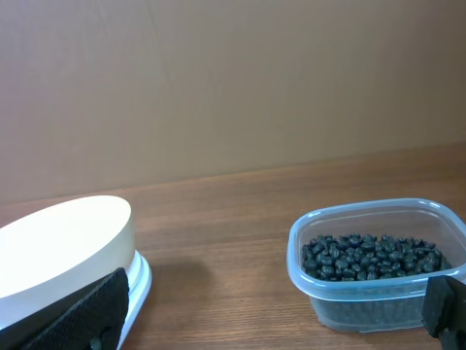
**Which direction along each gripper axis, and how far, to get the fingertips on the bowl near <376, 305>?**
7.6 cm right; 13.0 cm down; 11.5 cm forward

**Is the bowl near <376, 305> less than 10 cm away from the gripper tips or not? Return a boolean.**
false

